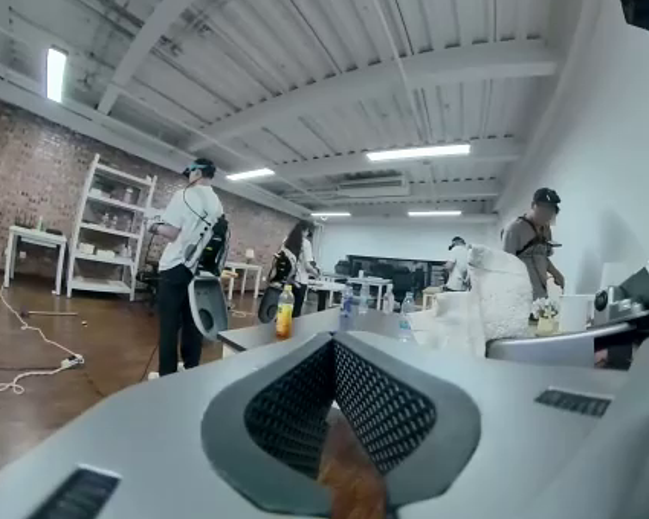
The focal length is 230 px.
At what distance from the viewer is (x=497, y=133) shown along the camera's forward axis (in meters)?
2.413

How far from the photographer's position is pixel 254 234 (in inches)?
233.13

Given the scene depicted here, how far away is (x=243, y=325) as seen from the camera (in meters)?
3.354

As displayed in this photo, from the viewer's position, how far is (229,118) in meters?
2.848

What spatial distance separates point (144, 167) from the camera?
11.171ft

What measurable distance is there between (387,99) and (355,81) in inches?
24.96

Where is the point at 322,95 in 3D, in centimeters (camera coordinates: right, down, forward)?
(-2.8, -169.4, 200.4)

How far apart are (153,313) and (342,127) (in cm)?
385.6

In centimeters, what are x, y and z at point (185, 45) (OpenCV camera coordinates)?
(-147.4, -209.8, 150.9)

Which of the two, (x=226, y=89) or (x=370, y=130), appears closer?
(x=226, y=89)

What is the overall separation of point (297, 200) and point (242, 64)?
13.343 feet

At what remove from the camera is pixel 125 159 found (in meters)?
3.107

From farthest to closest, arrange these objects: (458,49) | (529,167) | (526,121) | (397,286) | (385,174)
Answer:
(397,286)
(385,174)
(529,167)
(526,121)
(458,49)

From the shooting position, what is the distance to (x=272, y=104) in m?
2.392

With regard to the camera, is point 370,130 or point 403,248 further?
point 403,248

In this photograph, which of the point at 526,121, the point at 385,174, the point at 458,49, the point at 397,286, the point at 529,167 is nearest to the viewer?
the point at 458,49

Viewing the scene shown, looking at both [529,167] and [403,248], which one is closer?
[529,167]

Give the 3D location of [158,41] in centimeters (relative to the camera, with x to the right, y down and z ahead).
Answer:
(-178.6, -213.3, 141.0)

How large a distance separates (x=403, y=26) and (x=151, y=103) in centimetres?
358.6

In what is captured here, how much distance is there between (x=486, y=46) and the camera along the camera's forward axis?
1148 millimetres

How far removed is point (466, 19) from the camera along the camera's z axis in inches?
39.73

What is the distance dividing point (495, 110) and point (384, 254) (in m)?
3.682

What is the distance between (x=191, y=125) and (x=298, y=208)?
10.719ft
